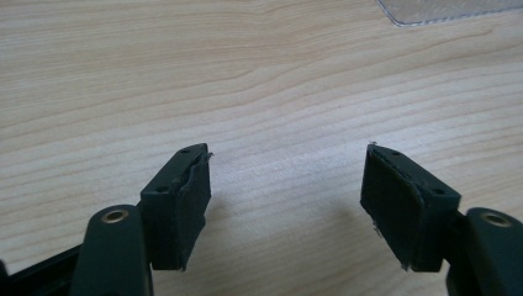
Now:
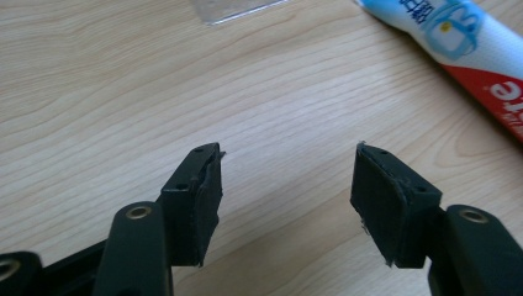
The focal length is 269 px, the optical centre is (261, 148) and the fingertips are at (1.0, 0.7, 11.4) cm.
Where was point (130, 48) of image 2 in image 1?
[321, 35]
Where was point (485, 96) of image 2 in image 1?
out of view
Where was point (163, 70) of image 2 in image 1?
[357, 62]
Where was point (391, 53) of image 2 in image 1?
out of view
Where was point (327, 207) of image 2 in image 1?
out of view
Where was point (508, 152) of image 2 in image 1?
out of view
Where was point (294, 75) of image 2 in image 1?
[502, 90]
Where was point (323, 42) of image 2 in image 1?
out of view
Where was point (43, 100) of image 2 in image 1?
[240, 69]
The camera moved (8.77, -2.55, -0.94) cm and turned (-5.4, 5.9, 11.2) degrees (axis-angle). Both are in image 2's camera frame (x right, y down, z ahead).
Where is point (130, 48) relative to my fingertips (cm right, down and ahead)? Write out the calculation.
In image 1: (321, 35)
Lens distortion: small
Without the rotation = (321, 35) rotated by (5.4, -5.9, -11.2) degrees = (269, -2)
Shift in x = 269 - 130 = 139 px
Pixels from centre = 269 - 261 = 8 px
Depth = (focal length · move right - pixels from centre · move ahead) / shift = (269 · 8.77 - 8 · (-0.94)) / 139 = (2359.13 - (-7.52)) / 139 = 2366.65 / 139 = 17.0 cm
Right of the camera ≈ -8.5 cm
Down from the camera ≈ -6.4 cm
From the fingertips = (right, down, depth) - fingertips = (-8.5, -6.4, 17.0) - (1.0, 0.7, 11.4) = (-9.5, -7.1, 5.6) cm
Between the fingers? no
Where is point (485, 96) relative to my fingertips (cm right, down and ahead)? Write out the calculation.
In image 1: out of view, so can't triangulate
Depth by eye ≈ 14.3 cm
Right of the camera = (x - centre x) · depth / focal length = (485 - 261) · 14.3 / 269 = 11.9 cm
Down from the camera = (y - centre y) · depth / focal length = (96 - 148) · 14.3 / 269 = -2.8 cm
From the fingertips = (right, down, depth) - fingertips = (11.9, -2.8, 14.3) - (1.0, 0.7, 11.4) = (10.9, -3.5, 2.9) cm
Between the fingers? no
